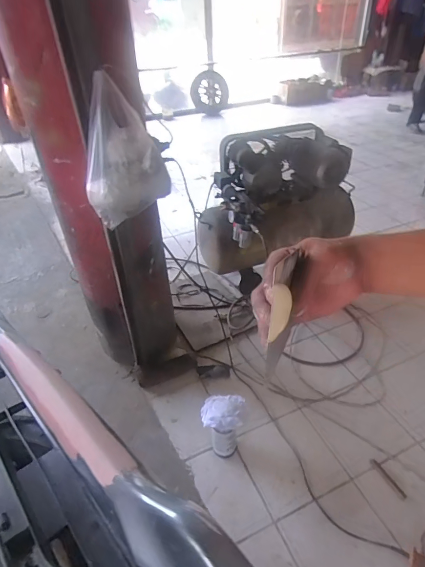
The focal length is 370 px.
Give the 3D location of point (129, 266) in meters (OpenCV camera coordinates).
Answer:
(-0.323, -0.066, 1.429)

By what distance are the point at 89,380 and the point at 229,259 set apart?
0.918m

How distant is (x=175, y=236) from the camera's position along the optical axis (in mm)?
2746

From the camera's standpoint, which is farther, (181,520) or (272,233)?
(272,233)

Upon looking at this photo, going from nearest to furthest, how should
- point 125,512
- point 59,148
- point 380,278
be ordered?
point 125,512, point 380,278, point 59,148

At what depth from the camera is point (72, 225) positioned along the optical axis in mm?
1319

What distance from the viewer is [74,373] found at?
1.632m

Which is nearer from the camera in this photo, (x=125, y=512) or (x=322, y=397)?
(x=125, y=512)

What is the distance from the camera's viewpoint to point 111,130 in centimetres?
101.4

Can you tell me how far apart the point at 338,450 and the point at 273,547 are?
41.4 centimetres

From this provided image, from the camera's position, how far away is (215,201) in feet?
6.520

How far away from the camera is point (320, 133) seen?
6.072 ft

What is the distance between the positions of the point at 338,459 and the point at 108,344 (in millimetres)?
1063

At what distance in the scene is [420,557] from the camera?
1056 mm

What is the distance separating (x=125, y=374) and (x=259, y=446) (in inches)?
27.18

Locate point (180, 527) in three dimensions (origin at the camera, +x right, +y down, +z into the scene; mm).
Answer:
(-26, 199, 299)

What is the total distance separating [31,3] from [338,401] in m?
1.671

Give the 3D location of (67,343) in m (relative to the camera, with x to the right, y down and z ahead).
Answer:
(-0.714, 0.298, 1.806)

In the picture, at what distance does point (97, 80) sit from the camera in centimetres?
97.3

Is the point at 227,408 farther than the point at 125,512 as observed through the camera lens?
Yes

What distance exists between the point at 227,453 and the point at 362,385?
67.4 centimetres

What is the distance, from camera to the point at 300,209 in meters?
1.894

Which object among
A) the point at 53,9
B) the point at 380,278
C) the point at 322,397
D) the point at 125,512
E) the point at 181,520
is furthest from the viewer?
the point at 322,397
